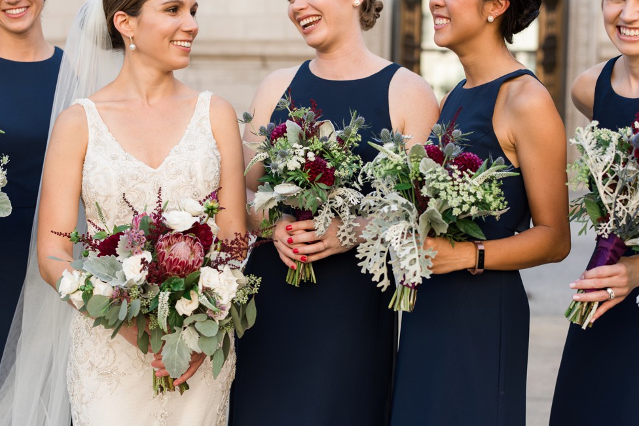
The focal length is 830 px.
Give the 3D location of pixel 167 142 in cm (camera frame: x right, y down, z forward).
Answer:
(-64, -30, 349)

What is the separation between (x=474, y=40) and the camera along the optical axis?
338 cm

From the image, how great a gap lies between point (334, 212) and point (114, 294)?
3.33 ft

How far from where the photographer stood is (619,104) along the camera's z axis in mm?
3362

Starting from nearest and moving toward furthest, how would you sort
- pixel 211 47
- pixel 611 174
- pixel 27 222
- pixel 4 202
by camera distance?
pixel 611 174 → pixel 4 202 → pixel 27 222 → pixel 211 47

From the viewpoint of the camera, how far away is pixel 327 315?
3.59 meters

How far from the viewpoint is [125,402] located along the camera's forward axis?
3.25 meters

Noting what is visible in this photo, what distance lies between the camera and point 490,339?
10.2ft

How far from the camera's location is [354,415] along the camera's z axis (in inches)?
141

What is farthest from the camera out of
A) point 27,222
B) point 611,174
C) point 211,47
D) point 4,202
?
point 211,47

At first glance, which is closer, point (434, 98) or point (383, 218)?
point (383, 218)

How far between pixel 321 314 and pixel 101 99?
1326 millimetres

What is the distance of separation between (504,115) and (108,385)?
1.87 m

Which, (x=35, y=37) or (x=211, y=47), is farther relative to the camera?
(x=211, y=47)

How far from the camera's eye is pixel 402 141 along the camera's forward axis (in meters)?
2.97

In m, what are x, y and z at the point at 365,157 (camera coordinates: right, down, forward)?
(0.20, -0.24, 3.62)

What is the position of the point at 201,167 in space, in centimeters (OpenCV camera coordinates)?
(-49, -19, 344)

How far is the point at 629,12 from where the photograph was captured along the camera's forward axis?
128 inches

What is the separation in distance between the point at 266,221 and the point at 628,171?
55.9 inches

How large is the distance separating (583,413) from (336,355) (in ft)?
3.36

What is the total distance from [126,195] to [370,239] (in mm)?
1049

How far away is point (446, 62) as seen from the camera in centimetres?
1290

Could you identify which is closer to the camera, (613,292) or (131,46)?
(613,292)
